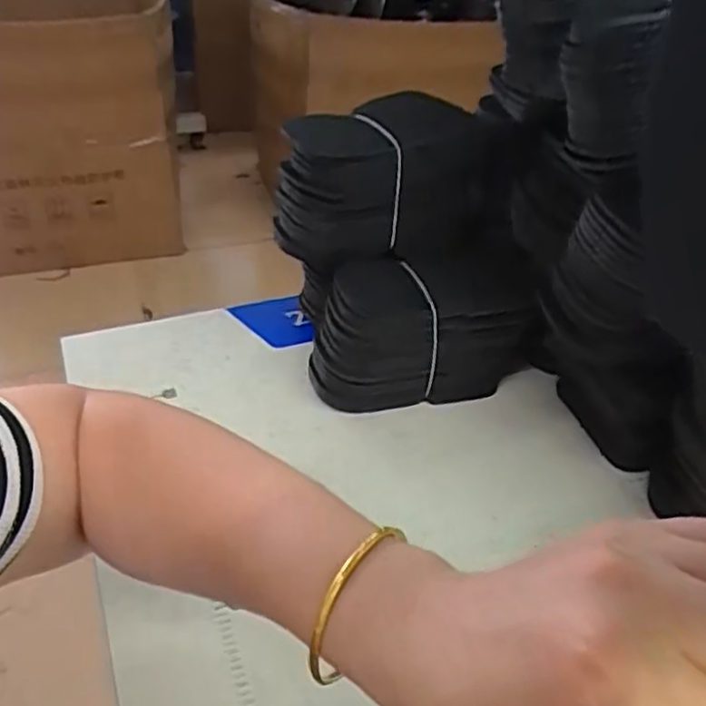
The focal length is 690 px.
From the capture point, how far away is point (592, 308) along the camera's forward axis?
0.437 m

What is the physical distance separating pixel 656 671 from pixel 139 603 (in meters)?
0.315

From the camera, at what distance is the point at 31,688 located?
3.681ft

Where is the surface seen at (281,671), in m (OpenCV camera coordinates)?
(-0.039, 0.177, 0.380)

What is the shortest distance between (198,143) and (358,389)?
8.057 feet

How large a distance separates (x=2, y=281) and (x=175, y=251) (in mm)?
501

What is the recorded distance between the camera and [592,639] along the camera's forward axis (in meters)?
0.159

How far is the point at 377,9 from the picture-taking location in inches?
80.02

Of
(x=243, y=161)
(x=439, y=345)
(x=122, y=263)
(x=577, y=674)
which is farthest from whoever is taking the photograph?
(x=243, y=161)

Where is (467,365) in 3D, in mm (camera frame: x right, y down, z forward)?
(91, 10, 547)

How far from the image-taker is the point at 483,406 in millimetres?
562

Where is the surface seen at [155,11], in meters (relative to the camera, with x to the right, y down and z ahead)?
(-0.520, -0.900, 1.810)

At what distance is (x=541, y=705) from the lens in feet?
0.545

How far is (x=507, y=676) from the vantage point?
0.173m

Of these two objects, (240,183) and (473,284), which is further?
(240,183)

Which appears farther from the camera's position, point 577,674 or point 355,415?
point 355,415

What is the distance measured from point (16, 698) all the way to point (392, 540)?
1.146m

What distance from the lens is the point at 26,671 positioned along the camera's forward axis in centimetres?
111.6

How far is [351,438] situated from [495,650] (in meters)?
0.362

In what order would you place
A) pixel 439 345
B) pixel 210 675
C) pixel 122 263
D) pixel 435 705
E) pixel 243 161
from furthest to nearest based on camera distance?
pixel 243 161, pixel 122 263, pixel 439 345, pixel 210 675, pixel 435 705

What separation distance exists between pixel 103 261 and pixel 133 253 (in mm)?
91

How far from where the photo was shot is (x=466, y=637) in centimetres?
19.1

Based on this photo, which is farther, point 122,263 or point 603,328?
point 122,263
